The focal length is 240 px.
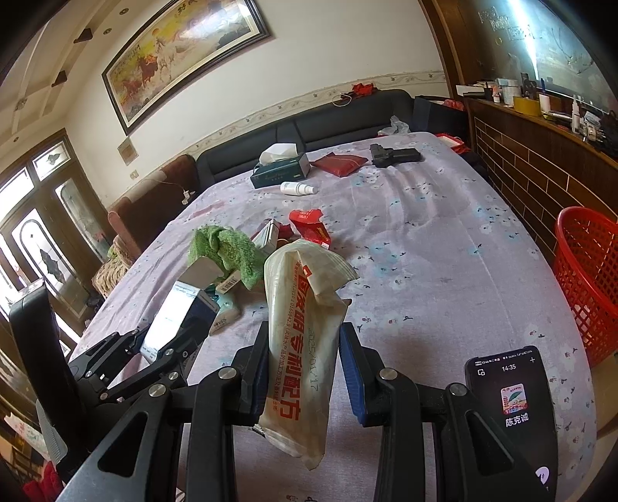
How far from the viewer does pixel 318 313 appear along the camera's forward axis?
0.384ft

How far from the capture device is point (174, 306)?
177 millimetres

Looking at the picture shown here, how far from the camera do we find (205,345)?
26.1cm

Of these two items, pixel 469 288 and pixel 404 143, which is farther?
pixel 404 143

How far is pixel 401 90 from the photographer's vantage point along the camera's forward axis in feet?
3.84

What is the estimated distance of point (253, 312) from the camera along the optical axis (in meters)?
0.28

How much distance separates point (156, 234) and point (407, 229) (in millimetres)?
1829

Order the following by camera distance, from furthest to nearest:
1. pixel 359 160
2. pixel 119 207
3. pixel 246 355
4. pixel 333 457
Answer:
pixel 119 207 → pixel 359 160 → pixel 333 457 → pixel 246 355

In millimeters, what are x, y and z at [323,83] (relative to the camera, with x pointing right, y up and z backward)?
(139, 1349, -1360)

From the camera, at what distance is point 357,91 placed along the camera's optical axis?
128.8 cm

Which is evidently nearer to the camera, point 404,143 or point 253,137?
point 404,143

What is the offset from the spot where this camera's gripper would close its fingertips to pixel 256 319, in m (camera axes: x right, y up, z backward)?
(-0.057, -0.025, -0.137)

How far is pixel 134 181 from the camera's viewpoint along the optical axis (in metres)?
2.26

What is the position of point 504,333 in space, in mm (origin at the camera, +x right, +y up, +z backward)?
(176, -58, -148)

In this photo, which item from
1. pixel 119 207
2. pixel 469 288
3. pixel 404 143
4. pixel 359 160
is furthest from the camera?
pixel 119 207

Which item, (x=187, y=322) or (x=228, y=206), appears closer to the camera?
(x=187, y=322)

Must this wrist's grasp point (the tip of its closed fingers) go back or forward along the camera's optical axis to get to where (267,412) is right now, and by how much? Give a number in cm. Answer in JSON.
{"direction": "back", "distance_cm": 4.4}

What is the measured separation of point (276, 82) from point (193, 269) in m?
1.86

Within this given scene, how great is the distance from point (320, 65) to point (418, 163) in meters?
1.49

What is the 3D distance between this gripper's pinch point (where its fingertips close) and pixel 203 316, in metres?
0.10

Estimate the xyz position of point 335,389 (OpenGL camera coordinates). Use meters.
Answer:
(0.026, -0.102, -0.179)

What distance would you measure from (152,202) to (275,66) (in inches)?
55.59

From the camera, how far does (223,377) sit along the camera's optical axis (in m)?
0.07

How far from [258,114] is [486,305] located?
1988 mm

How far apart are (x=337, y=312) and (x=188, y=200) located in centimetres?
201.9

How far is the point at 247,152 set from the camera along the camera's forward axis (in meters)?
1.61

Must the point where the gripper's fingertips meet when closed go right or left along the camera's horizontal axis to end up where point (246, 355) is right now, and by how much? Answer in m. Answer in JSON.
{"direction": "left", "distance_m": 0.026}
